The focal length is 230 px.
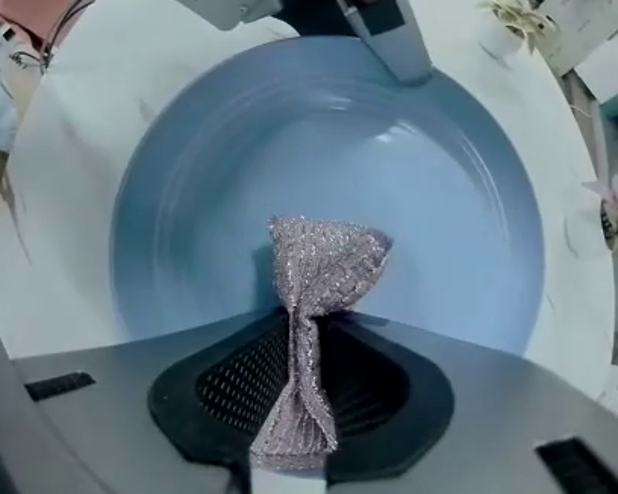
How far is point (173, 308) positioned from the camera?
114 mm

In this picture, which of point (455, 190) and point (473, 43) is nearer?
point (455, 190)

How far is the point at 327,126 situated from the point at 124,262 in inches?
5.70

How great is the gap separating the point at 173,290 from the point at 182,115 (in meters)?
0.095

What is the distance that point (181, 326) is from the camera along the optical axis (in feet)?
0.377

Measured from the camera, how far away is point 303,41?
103 millimetres

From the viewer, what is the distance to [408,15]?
71mm

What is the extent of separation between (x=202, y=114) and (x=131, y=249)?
0.272ft

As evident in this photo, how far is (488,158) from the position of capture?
13.1cm

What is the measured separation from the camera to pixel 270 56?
0.340ft

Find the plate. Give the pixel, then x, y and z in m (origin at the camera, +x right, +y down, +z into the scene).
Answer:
(323, 109), at (0.010, -0.091, 0.134)

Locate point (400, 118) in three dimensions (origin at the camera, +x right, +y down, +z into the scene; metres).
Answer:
(0.067, -0.089, 0.139)

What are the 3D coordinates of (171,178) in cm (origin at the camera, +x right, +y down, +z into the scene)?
(-7.5, -3.5, 10.9)

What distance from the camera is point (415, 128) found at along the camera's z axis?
0.458 ft

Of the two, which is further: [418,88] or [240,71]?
[418,88]

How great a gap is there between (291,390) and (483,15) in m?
0.392

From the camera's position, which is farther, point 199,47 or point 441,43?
point 441,43

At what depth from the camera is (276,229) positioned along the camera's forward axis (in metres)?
0.119

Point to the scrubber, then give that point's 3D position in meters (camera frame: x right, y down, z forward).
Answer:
[314,308], at (0.002, 0.029, 0.107)
